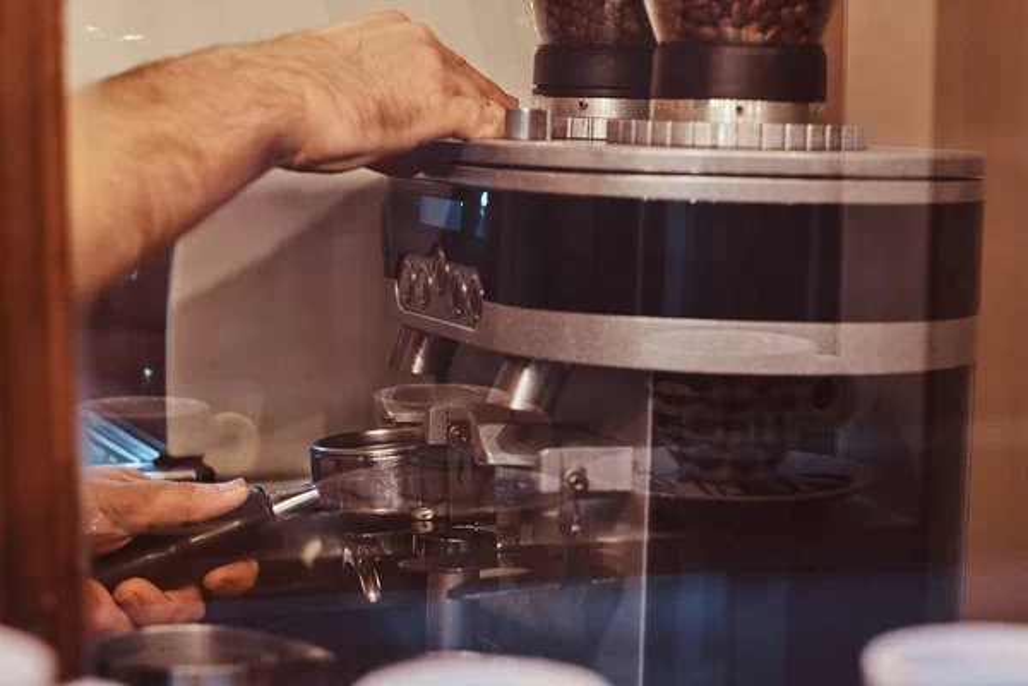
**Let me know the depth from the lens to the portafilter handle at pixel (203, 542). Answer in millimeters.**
Around 988 millimeters

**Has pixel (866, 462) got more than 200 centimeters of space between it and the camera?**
Nope

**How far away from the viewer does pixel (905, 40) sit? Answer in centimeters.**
Around 99.4 centimeters

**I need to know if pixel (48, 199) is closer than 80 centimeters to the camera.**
Yep

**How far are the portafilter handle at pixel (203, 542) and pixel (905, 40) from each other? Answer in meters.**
Around 0.405 meters

